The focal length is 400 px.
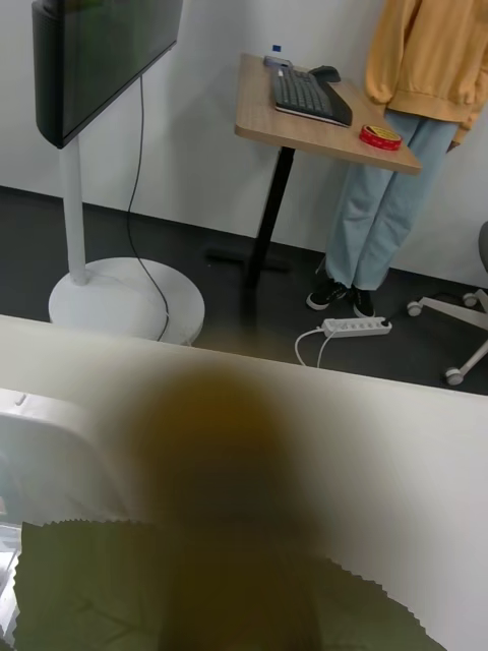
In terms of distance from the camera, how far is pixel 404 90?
1.328 meters

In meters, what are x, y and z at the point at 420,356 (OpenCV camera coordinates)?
(0.736, 0.127, 1.639)

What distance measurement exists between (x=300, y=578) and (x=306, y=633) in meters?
0.025

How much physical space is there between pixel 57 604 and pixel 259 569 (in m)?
0.107

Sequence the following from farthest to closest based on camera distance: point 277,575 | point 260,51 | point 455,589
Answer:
point 260,51
point 455,589
point 277,575

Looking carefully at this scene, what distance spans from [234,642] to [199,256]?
1.699 metres

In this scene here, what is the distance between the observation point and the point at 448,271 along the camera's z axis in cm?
207.5

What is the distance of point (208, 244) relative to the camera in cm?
190.3

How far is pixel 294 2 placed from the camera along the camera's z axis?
4.445 ft

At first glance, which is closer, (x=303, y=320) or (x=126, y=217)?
(x=303, y=320)

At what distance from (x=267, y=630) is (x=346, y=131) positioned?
0.947 meters

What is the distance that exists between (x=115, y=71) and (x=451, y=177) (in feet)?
5.065

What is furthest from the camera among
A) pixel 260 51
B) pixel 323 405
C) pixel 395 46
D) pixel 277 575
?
pixel 260 51

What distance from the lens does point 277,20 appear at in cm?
139.0

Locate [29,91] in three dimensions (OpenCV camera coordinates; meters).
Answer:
(-0.848, -0.941, 1.578)

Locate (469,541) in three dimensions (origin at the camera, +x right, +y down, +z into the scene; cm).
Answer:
(18.6, 17.7, 32.2)

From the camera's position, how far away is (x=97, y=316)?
135.3 cm

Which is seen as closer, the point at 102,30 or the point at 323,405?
the point at 323,405

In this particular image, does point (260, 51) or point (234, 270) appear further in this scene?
point (234, 270)

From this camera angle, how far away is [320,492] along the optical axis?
326 mm

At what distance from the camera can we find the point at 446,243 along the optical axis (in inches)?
77.56

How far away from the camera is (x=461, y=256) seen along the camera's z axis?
2.013m

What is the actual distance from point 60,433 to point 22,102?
1.888m
